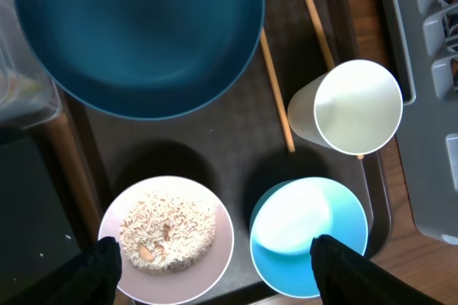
How far apart sideways are the gripper tips and the black tray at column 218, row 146, and in what direction?
Answer:
0.5 cm to the right
How far in the gripper's pointing direction does the black tray lie beyond the fingertips?
A. 31.9 cm B. 52.5 cm C. 86.4 cm D. 19.4 cm
Answer:
D
